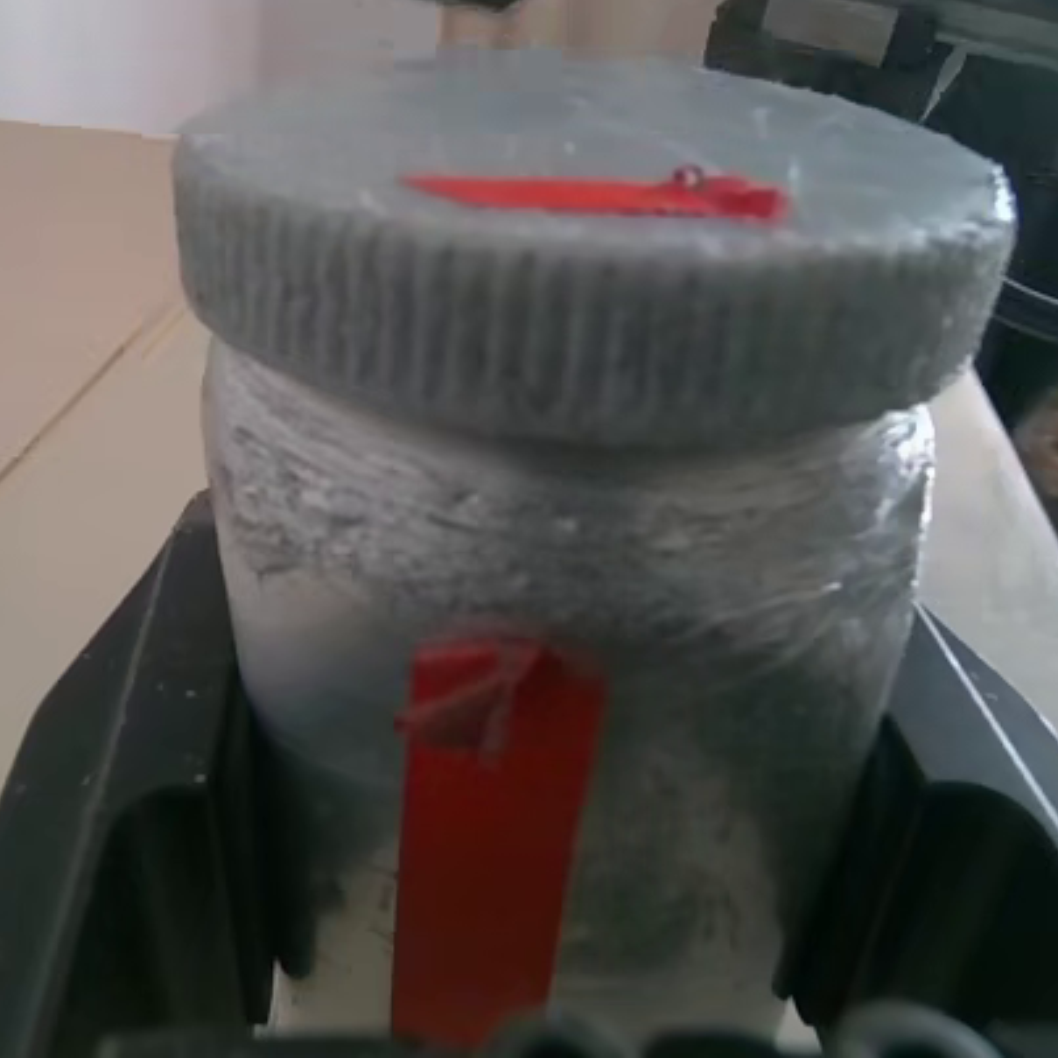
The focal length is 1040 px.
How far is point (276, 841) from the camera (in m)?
0.067
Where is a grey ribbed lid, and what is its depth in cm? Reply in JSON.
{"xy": [689, 334], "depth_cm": 5.1}
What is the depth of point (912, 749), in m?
0.061
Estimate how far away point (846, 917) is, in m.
0.066
